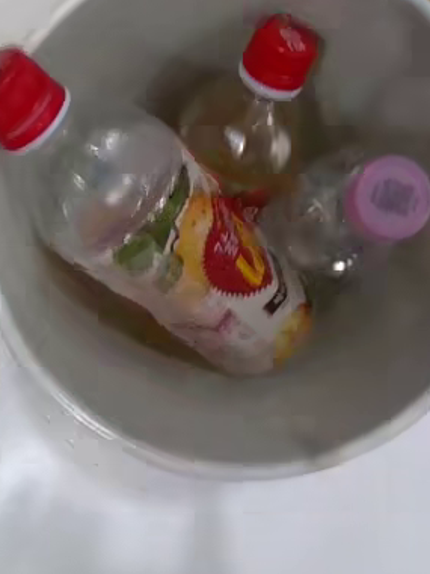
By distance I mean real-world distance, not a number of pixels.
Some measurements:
pixel (55, 450) distance from pixel (368, 564)	24 cm
pixel (376, 509) distance from viewpoint	45 cm
distance between pixel (106, 526) and pixel (376, 509)	20 cm
true distance pixel (224, 517) to pixel (302, 521)	6 cm
pixel (55, 450) depth from viewpoint	45 cm
pixel (368, 564) depth (from camera)	45 cm
